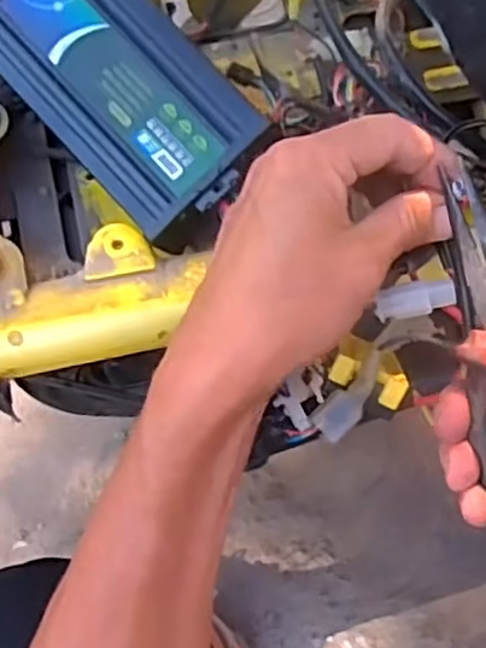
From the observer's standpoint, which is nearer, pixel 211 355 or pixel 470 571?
pixel 211 355

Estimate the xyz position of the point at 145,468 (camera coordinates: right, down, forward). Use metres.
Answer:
(-0.038, 0.057, 0.299)

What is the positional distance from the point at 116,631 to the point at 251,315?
135mm

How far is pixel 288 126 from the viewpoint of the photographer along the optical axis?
39.8cm

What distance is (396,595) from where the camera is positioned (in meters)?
0.855

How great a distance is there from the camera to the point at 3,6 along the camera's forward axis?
401 mm

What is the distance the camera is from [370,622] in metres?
0.846

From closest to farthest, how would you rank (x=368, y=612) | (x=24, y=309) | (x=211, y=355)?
(x=211, y=355)
(x=24, y=309)
(x=368, y=612)

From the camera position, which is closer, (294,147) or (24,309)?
(294,147)

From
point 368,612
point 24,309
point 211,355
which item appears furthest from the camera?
point 368,612

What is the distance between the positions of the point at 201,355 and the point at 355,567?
0.646 m

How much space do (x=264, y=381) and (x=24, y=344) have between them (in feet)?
0.465

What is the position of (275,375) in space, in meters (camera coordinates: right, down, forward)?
(0.013, 0.021, 0.301)

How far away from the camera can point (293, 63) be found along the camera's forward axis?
48.6 centimetres

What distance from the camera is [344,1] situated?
1.575 feet

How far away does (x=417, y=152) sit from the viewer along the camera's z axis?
1.050 feet

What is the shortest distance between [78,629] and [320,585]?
0.609m

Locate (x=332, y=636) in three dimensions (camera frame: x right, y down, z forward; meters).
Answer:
(0.102, 0.356, 0.842)

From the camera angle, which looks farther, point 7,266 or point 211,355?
point 7,266

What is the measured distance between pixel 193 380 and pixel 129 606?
9.3 centimetres

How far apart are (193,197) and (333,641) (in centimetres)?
63.5

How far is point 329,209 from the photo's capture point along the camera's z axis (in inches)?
11.82

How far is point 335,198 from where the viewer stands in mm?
302
